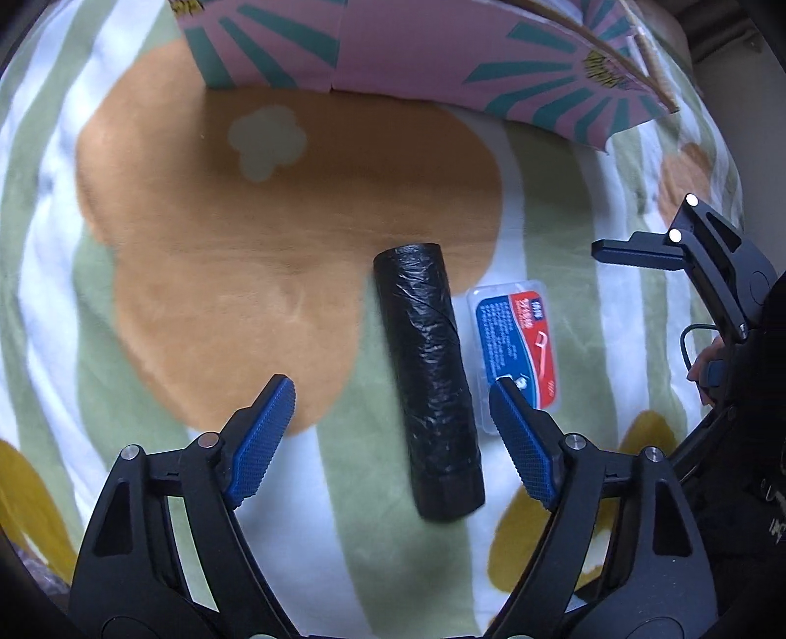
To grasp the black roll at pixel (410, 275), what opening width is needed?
3.4 cm.
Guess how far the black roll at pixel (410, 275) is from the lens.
14.2 cm.
